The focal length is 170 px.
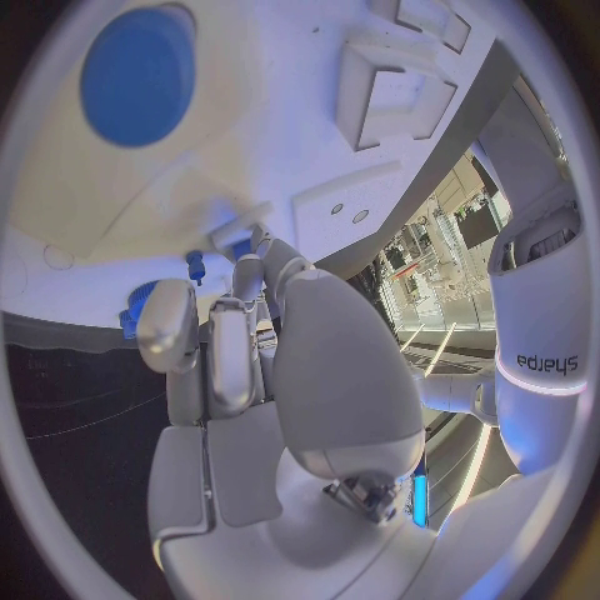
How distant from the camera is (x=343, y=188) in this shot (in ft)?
0.393

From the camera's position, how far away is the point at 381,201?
6.58 inches

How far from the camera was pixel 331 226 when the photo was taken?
17.2cm

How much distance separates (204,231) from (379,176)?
0.146m

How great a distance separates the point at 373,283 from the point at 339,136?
706 mm

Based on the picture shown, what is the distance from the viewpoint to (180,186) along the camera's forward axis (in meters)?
0.068

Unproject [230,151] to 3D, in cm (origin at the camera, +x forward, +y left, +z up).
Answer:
(6.7, 3.1, 5.8)

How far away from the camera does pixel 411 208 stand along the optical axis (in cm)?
24.3

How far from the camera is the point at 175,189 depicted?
0.222ft

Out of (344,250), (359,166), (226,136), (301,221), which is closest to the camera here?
(226,136)

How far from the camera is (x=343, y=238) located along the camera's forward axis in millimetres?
221

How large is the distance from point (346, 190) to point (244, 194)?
82mm

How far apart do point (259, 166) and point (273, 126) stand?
2.1 centimetres

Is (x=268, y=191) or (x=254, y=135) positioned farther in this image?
(x=268, y=191)

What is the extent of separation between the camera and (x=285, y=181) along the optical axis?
0.102 metres

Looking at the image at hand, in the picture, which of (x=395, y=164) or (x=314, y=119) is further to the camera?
(x=395, y=164)

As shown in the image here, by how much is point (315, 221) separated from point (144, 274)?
0.503 ft

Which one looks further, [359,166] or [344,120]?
[359,166]

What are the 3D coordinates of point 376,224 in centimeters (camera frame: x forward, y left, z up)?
(23.5, -12.9, 9.4)

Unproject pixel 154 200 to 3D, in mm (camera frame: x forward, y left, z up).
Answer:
(64, 73, 42)

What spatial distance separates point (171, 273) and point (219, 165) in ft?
0.311

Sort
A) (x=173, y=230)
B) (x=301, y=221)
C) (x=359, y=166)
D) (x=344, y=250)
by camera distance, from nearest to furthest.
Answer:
1. (x=173, y=230)
2. (x=359, y=166)
3. (x=301, y=221)
4. (x=344, y=250)

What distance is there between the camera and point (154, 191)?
0.199 feet
